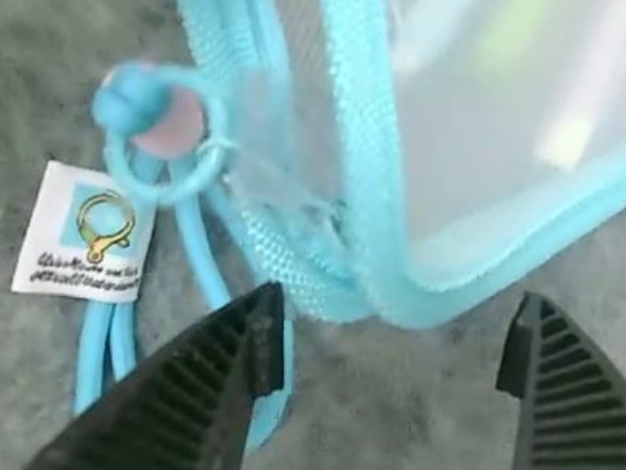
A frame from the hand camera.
**Question:** If you stretched a string from the white tag at (91,231) straight to point (491,407), how long would it be? No need to be exact.
**Answer:** 12 cm

**Question:** How far apart are point (238,308) and point (63,120) in real space, point to point? No need to be exact.
**Answer:** 7 cm

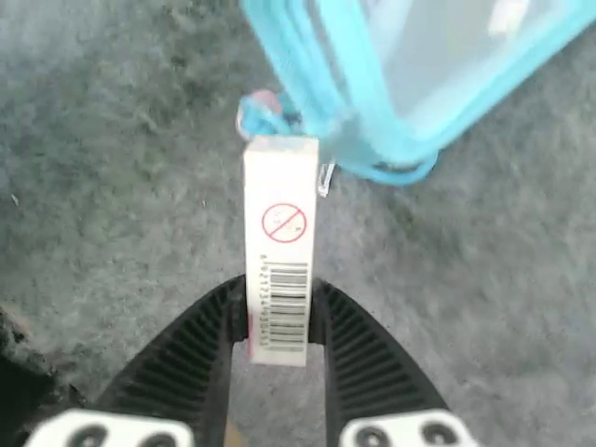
**Question:** If you stretched a string from point (212,301) straight to the white eraser at (280,233), how long would it be? No need to be exact.
**Answer:** 3 cm

**Question:** How far apart are point (15,294) and point (136,345) in real space, point to point? No need to be exact.
**Answer:** 7 cm

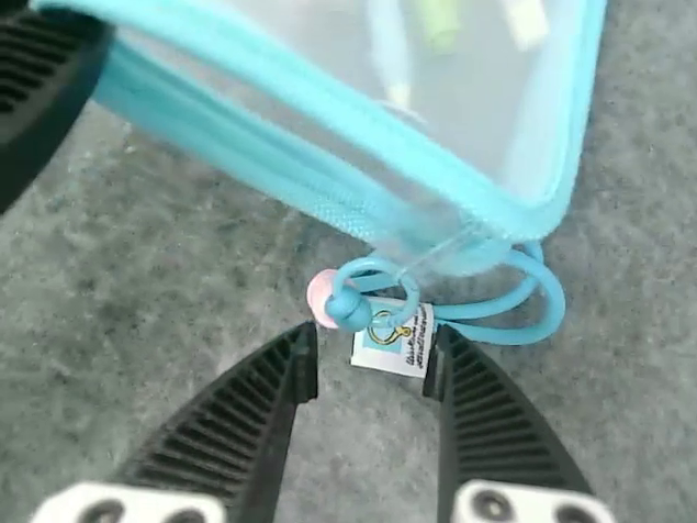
**Question:** If you stretched a string from the white tag at (393,340) straight to point (229,131), how long would it be? No need to be exact.
**Answer:** 10 cm

**Question:** How far apart are point (362,198) and point (274,266) in real space, point to point? No need to be exact.
**Answer:** 7 cm

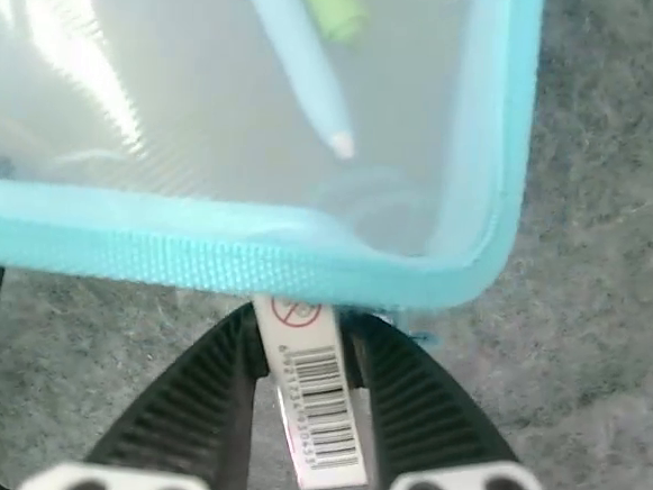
**Question:** If you stretched a string from point (576,160) straight to the pale blue pen at (302,79), how long would it be? No need to be exact.
**Answer:** 12 cm

**Question:** How far apart are point (162,387) and the white paper tag at (311,411) in real space, point to point? No need to be exact.
**Answer:** 4 cm

